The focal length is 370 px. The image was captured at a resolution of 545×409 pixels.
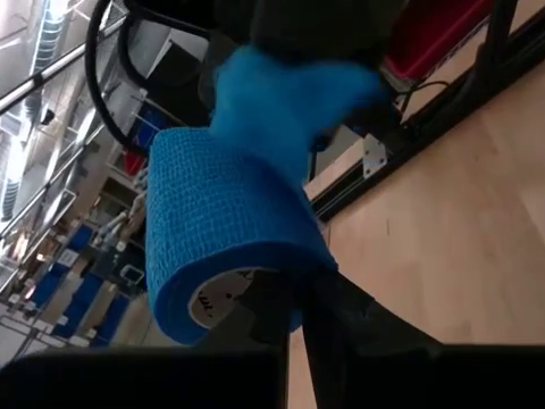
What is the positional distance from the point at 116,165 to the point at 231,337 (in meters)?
6.030

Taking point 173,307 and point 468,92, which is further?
point 468,92

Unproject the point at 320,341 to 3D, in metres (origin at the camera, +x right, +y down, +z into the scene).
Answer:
(0.011, 0.030, 0.082)

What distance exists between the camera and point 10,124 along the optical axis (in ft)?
15.963

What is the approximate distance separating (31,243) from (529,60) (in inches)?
252.94

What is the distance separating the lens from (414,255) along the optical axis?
0.450 meters

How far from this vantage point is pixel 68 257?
516.9cm

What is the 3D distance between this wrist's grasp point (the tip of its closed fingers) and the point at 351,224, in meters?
0.514

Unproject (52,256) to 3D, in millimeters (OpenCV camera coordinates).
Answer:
(-3274, 769, 5368)

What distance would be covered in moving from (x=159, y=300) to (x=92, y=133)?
21.492ft

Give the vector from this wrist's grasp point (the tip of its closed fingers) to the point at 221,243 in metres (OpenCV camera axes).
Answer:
(-0.020, -0.010, -0.018)

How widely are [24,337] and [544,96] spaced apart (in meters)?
5.987

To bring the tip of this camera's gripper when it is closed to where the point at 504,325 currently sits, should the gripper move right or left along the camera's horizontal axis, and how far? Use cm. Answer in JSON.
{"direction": "right", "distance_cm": 19.1}

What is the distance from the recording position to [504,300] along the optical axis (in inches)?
12.91

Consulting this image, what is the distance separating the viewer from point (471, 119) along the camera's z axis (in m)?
0.493

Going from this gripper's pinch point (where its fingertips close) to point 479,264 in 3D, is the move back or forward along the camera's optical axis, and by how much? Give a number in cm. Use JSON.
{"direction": "forward", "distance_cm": 25.8}

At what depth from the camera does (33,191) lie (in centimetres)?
554.7

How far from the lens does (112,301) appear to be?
5.180m

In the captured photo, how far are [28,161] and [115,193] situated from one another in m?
1.429

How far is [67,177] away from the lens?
569.2 cm

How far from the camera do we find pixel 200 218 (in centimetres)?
10.0

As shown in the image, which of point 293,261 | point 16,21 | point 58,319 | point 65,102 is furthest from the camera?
point 65,102

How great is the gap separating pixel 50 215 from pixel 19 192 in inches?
20.97

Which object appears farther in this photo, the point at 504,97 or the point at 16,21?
the point at 16,21

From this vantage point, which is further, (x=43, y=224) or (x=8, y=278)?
(x=43, y=224)

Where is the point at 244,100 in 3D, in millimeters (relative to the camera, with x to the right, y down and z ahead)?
(-11, -39, 138)

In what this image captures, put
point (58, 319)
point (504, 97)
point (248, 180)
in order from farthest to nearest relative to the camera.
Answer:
point (58, 319) → point (504, 97) → point (248, 180)
